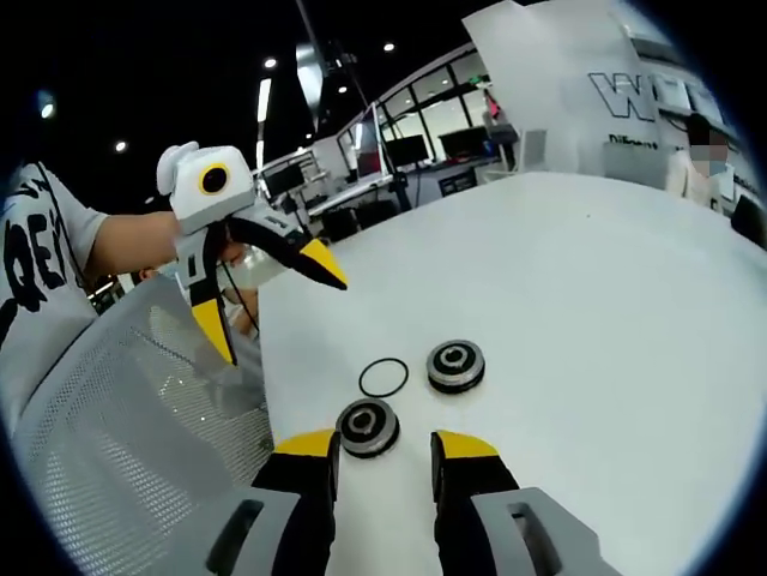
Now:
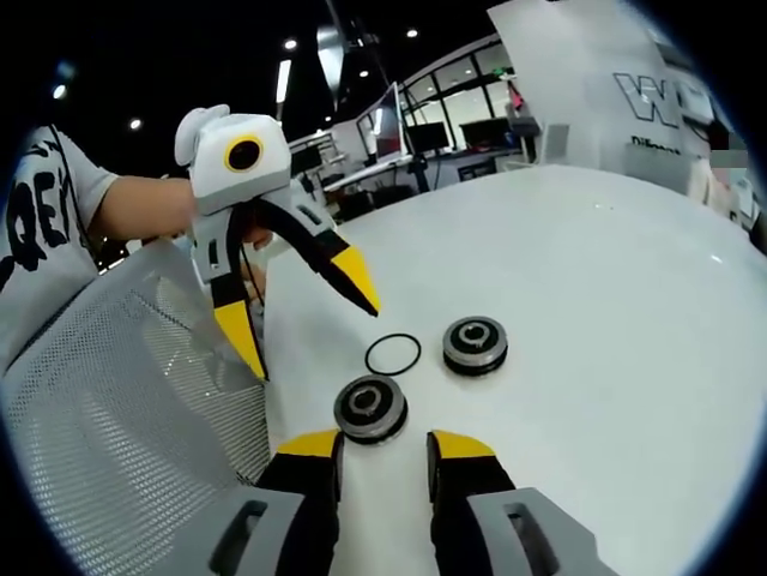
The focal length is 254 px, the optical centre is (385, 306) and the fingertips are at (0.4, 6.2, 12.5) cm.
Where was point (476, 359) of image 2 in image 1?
[457, 378]
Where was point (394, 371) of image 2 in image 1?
[385, 393]
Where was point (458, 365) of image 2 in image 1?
[441, 385]
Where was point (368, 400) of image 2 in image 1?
[365, 420]
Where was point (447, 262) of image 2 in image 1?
[430, 284]
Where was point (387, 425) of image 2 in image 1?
[382, 441]
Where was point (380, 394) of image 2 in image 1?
[375, 415]
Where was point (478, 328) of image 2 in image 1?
[457, 351]
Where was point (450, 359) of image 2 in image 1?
[433, 380]
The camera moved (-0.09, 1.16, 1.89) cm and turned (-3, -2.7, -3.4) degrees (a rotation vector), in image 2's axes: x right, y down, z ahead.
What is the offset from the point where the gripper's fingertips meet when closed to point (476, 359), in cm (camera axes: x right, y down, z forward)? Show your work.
Match in image 1: (457, 378)
Lens distortion: too large to triangulate
Depth: about 13.8 cm
Right of the camera: about 5.2 cm
Down from the camera: about 3.1 cm
From the fingertips = (right, down, depth) - fingertips = (5.2, 3.1, 13.8) - (0.4, 6.2, 12.5) = (4.8, -3.1, 1.3) cm
Would the fingertips close on that exact spot? no
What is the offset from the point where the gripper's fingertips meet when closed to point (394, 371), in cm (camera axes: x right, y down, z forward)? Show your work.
Match in image 1: (385, 393)
Lens distortion: small
With the camera's turn undone = (385, 393) rotated by (3, 2.7, 3.4) degrees = (392, 379)
Shift in y = 379 - 371 = 8 px, too small to triangulate
Depth: about 17.2 cm
Right of the camera = (x - centre x) * depth / focal length = (394 - 385) * 17.2 / 254 = 0.6 cm
Down from the camera = (y - centre y) * depth / focal length = (371 - 306) * 17.2 / 254 = 4.4 cm
From the fingertips = (right, down, depth) - fingertips = (0.6, 4.4, 17.2) - (0.4, 6.2, 12.5) = (0.2, -1.8, 4.7) cm
Would the fingertips close on that exact spot? no
